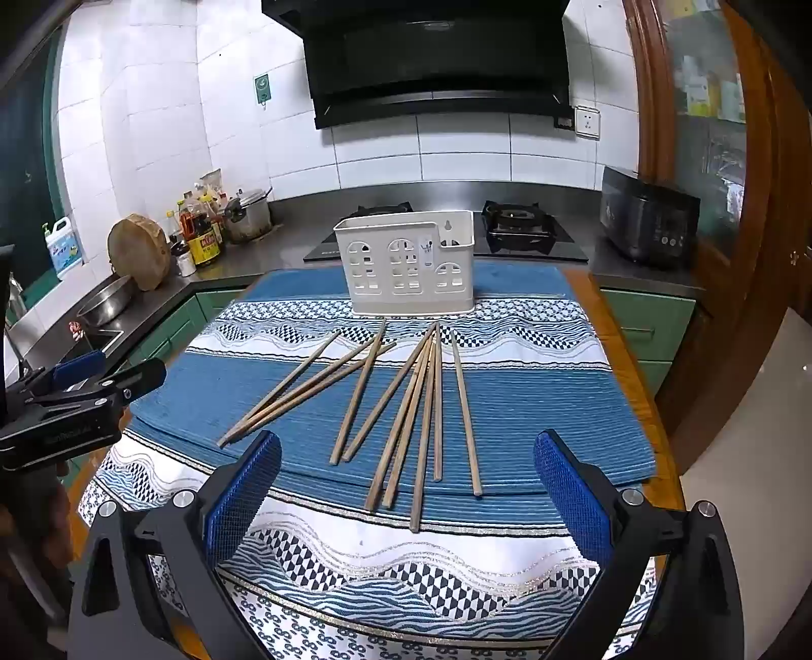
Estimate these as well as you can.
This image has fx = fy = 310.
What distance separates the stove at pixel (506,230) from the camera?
32.0 in.
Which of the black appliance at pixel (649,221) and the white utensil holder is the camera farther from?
The black appliance.
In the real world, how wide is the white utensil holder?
7.4 in.
